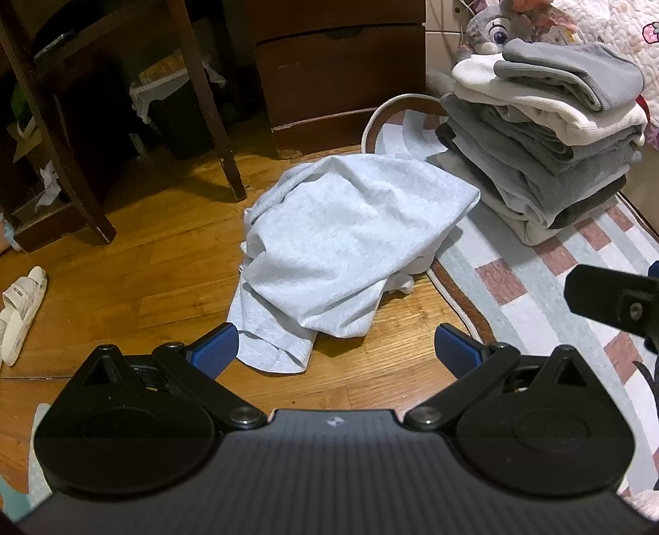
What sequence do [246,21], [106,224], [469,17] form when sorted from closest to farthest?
[246,21] → [106,224] → [469,17]

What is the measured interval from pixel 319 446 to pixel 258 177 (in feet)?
1.885

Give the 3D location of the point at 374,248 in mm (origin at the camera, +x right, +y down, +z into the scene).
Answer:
(48, -12, 347)

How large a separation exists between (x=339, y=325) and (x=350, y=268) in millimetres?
64

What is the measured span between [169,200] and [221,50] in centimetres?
35.0

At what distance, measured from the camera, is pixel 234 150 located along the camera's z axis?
65.2cm

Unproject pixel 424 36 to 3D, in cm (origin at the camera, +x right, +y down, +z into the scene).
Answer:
(18.3, -44.0, 47.5)

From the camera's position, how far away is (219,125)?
1.255 ft

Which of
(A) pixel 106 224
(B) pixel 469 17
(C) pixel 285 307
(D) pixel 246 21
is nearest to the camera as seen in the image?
(C) pixel 285 307

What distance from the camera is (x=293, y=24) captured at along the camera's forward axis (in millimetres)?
405

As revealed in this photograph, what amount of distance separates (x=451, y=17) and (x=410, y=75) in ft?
1.179

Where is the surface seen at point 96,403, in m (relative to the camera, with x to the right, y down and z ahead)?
(-0.056, 0.034, 0.051)

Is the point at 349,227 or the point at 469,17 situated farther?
the point at 469,17

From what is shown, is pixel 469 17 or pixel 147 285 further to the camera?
pixel 469 17

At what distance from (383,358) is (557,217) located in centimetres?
31.2

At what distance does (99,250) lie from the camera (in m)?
0.505

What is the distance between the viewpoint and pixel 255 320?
36.2 centimetres

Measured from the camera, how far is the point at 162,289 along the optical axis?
0.426 metres

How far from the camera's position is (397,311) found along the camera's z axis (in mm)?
371

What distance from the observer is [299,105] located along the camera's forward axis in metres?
0.531

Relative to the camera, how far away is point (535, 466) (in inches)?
1.48

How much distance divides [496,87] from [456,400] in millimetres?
404

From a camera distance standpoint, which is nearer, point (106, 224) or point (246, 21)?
point (246, 21)
